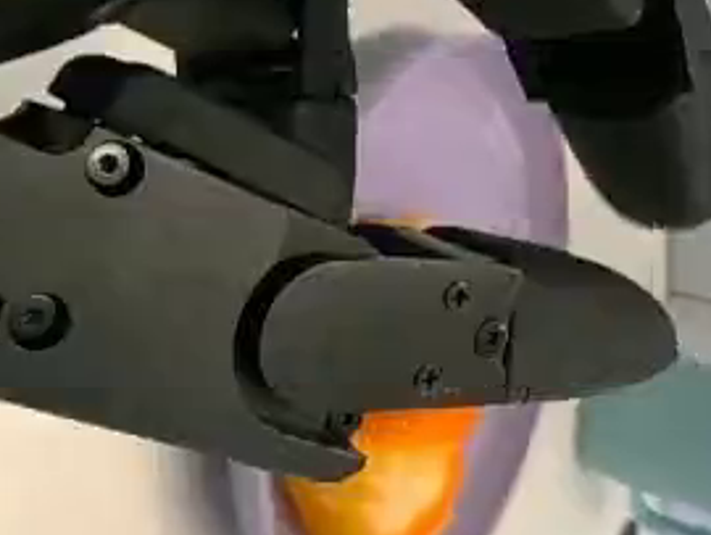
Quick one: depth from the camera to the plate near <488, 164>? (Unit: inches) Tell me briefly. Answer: The depth of the plate near <488, 164> is 15.4in.
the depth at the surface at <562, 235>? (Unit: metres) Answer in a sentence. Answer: The surface at <562, 235> has a depth from the camera of 0.413m.
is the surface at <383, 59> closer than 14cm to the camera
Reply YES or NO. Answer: NO
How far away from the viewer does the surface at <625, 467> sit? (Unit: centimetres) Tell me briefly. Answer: The camera is separated from the surface at <625, 467> by 54.4cm.
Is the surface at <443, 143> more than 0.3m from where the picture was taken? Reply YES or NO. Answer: YES
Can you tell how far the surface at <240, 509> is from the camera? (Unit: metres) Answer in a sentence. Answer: The distance between the lens and the surface at <240, 509> is 0.285m.
